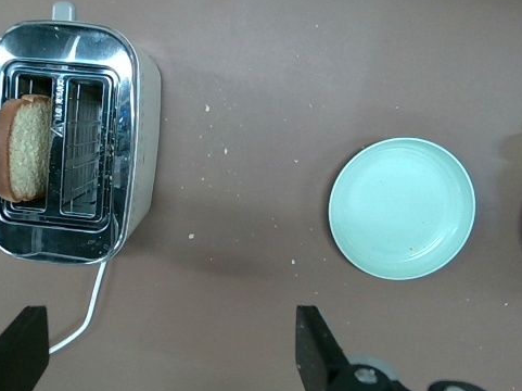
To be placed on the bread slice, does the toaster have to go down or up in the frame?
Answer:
Down.
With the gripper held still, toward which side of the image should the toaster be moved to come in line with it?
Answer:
Right.
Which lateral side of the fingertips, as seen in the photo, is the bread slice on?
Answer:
Left.
